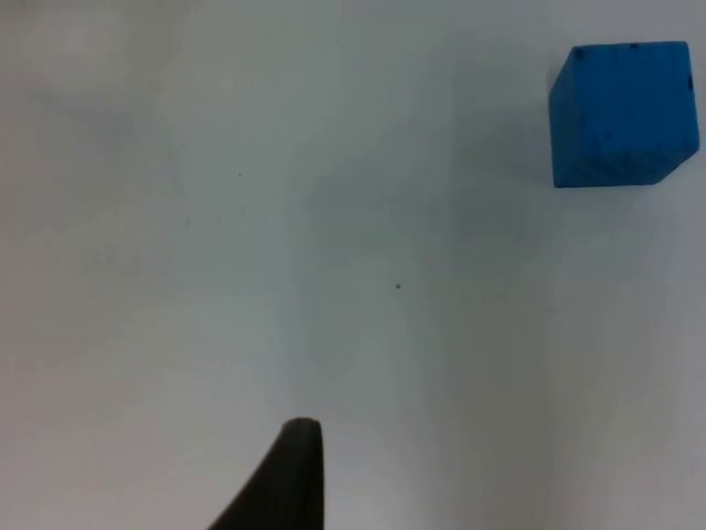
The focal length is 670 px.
Query: Which of these two is further from the camera: the surface at x=664, y=139, the worktop at x=332, y=277?
Result: worktop at x=332, y=277
Query: Which of these two is further from the camera: the surface at x=567, y=481, the surface at x=98, y=156?
Result: surface at x=98, y=156
Query: Can you tell if the surface at x=127, y=307 is more than 18 centimetres away from the camera?
Result: Yes
Query: From the camera, how far is the surface at x=350, y=195? [centimeters] Just the number.
Result: 34.2
